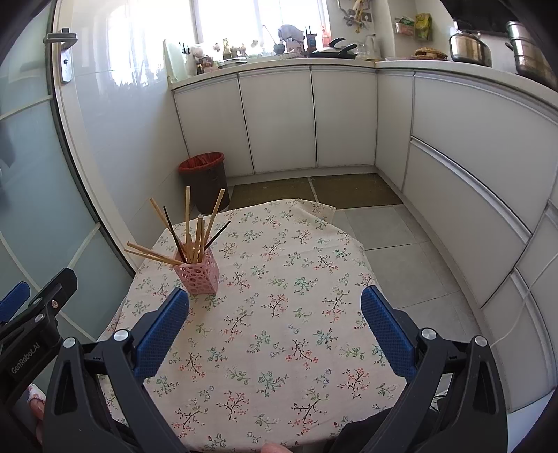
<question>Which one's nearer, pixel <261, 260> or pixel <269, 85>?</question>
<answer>pixel <261, 260></answer>
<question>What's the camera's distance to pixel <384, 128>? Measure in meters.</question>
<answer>1.041</answer>
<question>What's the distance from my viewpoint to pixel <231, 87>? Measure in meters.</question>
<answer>0.989</answer>
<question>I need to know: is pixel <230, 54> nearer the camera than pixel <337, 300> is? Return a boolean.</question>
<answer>false</answer>
